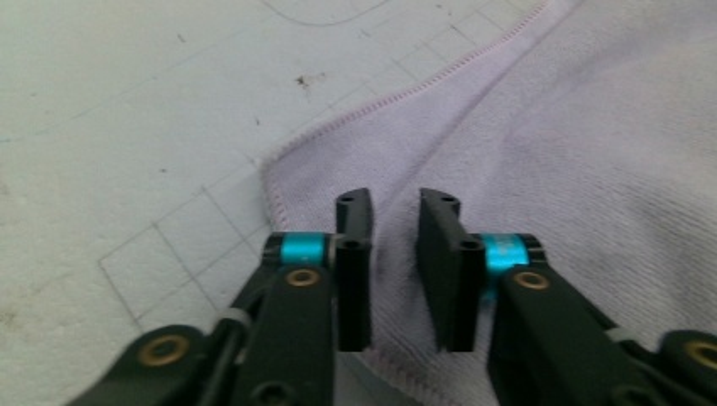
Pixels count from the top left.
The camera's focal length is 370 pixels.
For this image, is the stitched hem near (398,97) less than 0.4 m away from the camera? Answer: Yes
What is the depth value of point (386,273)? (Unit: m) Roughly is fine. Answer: Approximately 0.10 m
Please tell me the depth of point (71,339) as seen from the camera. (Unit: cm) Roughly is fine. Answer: Approximately 11 cm
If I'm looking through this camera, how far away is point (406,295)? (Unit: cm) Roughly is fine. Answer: Approximately 10 cm
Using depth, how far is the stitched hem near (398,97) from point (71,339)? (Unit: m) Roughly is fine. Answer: Approximately 0.14 m
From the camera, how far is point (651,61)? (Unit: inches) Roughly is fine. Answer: Approximately 7 in
